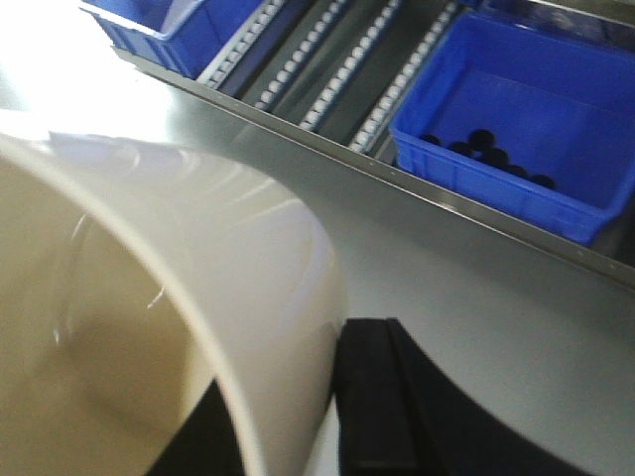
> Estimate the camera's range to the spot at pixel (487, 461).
around 2.6 in
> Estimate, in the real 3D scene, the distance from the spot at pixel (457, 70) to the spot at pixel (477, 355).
around 25.9 in
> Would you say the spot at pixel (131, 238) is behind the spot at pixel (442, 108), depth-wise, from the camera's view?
no
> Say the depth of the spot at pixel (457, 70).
around 46.4 in
